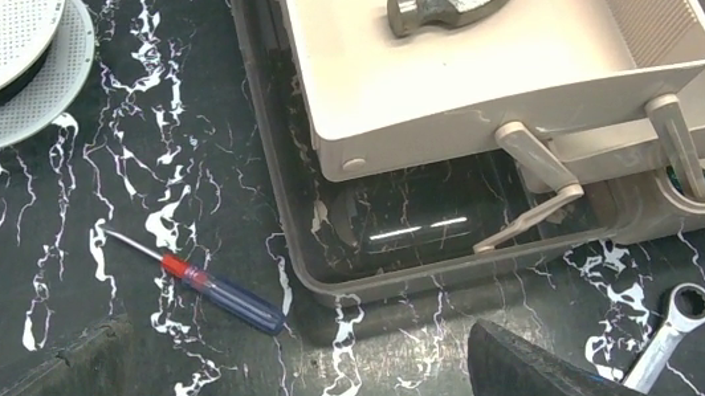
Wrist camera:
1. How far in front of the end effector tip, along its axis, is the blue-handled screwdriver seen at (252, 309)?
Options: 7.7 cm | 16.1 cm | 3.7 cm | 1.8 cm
16.1 cm
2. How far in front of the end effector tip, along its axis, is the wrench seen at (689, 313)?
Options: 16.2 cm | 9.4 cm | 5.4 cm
16.2 cm
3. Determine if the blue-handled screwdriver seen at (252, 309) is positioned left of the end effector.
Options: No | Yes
Yes
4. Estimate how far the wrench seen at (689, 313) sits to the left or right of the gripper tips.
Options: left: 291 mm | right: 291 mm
right: 291 mm
